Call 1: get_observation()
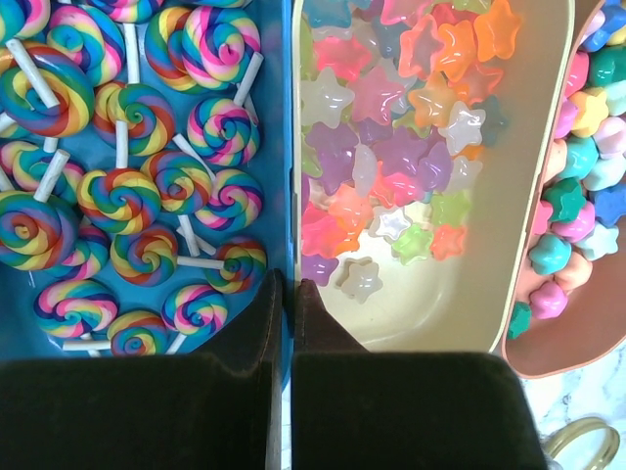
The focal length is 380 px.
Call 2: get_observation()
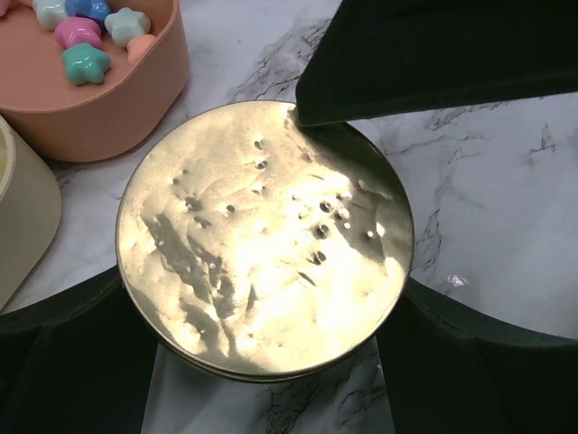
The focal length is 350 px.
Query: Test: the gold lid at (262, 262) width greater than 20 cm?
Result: No
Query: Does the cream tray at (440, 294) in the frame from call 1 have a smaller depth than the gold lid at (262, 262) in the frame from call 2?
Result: No
